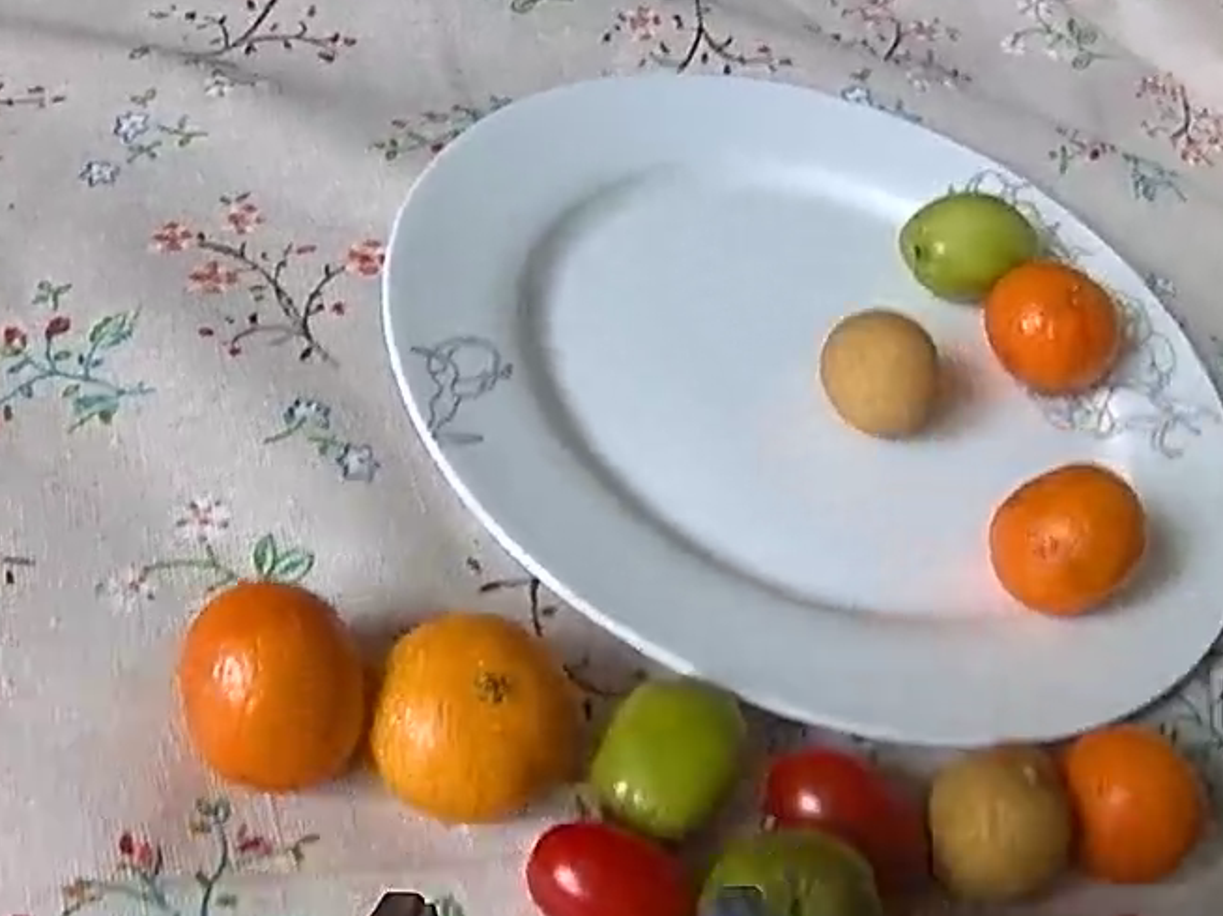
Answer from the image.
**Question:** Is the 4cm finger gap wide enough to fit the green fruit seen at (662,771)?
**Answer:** Yes

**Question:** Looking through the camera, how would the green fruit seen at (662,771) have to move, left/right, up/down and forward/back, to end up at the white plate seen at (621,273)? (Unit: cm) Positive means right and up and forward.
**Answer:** [-0.3, 10.2, 9.6]

